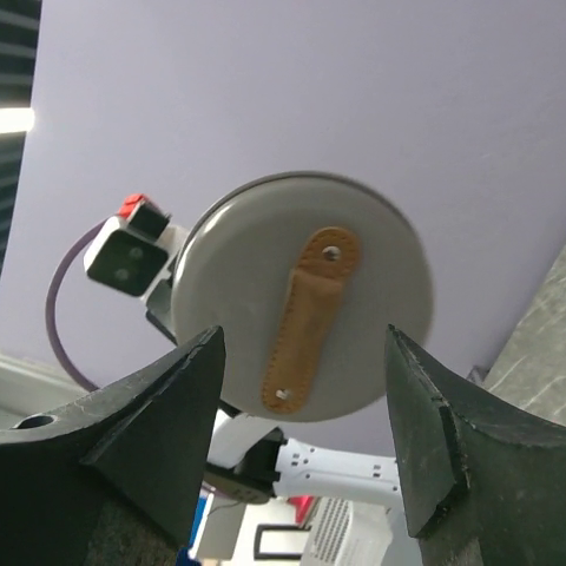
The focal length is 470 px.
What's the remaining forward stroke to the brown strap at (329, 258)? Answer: Roughly 3.3 cm.
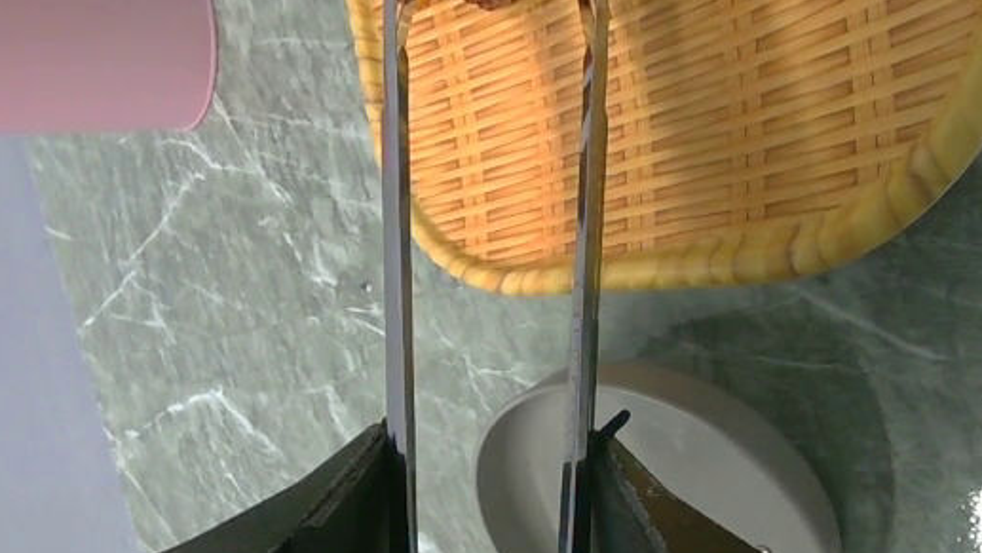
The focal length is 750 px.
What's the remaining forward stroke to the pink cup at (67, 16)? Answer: Roughly 23.3 cm.
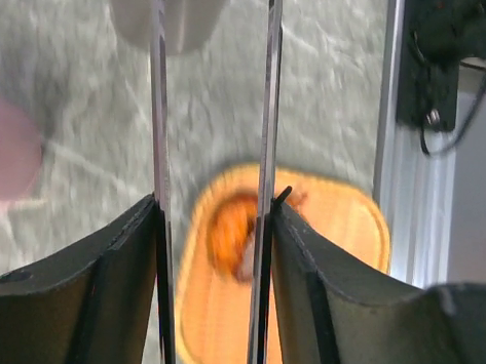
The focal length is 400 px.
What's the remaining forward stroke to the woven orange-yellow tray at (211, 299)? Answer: Roughly 5.1 cm.
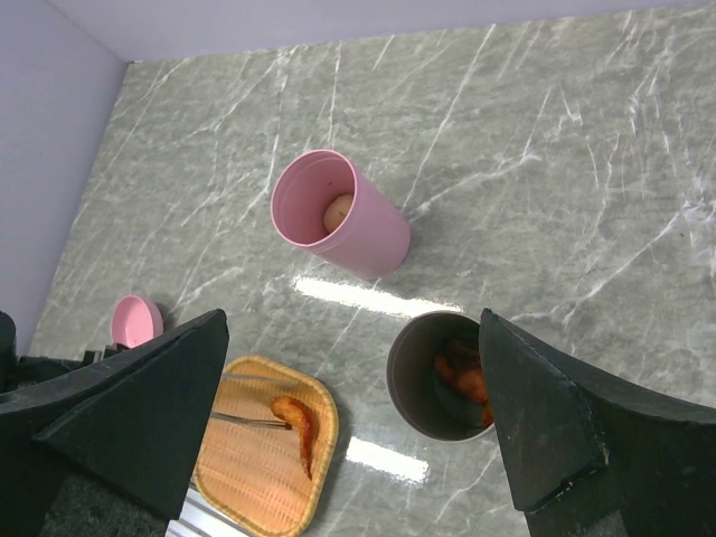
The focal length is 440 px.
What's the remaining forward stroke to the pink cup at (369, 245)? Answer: Roughly 24.8 cm.
